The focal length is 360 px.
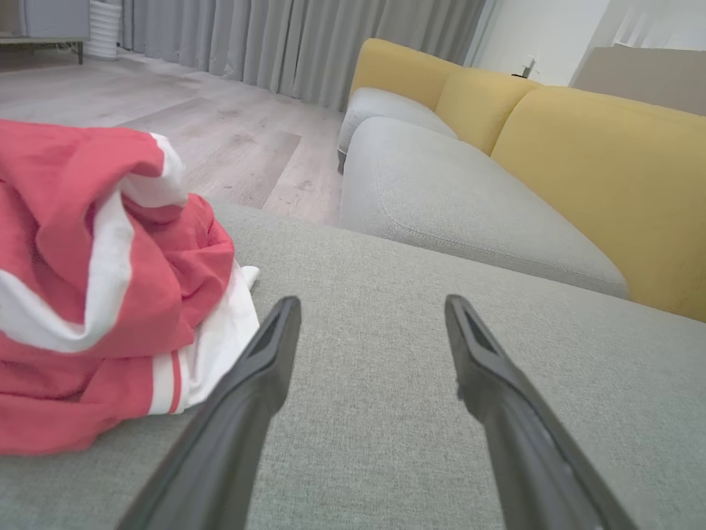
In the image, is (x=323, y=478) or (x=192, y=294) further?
(x=192, y=294)

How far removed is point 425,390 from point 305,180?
59.15 inches

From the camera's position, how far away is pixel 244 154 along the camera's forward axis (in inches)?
67.87

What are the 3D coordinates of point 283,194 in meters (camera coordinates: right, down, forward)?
(-0.270, -0.276, 1.440)

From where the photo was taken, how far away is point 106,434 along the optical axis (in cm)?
17.1

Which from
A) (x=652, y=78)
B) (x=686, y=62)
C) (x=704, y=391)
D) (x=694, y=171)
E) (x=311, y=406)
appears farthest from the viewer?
(x=652, y=78)

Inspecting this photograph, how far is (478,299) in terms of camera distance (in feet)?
1.173

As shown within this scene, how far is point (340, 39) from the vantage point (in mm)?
3244

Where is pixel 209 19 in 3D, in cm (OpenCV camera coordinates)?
(-122.5, -210.9, 316.5)

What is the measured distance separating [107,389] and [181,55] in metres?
3.936

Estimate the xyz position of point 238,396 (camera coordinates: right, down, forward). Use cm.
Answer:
(-2.2, 2.6, 7.0)

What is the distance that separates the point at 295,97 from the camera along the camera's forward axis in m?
3.480

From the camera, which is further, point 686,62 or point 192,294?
point 686,62

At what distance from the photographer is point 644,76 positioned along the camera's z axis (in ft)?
4.040

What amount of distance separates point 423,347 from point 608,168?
0.912 meters

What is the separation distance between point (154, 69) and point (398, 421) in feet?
11.159

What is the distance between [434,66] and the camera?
2577 mm

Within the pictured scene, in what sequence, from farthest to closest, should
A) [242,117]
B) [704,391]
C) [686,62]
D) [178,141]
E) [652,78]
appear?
[242,117], [178,141], [652,78], [686,62], [704,391]

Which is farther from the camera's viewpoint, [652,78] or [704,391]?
[652,78]

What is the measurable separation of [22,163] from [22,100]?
1996mm

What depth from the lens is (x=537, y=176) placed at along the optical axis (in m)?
1.183

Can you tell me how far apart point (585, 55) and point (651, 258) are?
1.378 meters

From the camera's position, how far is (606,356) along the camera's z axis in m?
0.323
